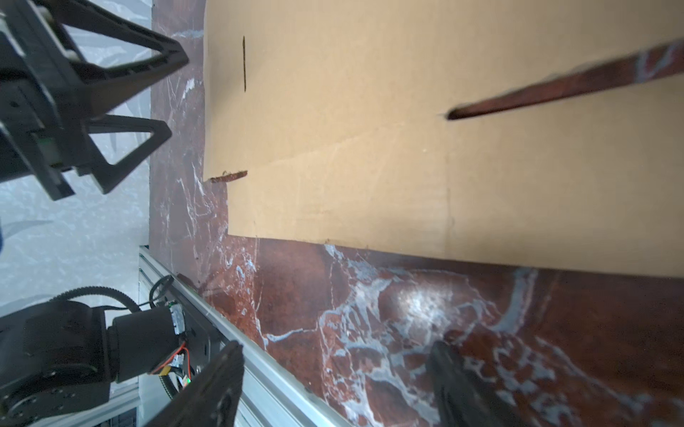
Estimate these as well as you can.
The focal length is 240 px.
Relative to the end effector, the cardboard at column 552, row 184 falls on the right.
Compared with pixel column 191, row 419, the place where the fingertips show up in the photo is higher.
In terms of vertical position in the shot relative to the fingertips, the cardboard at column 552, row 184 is further up.
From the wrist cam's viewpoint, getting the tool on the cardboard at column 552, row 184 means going up.
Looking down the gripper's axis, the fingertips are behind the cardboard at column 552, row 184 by 0.6 centimetres.
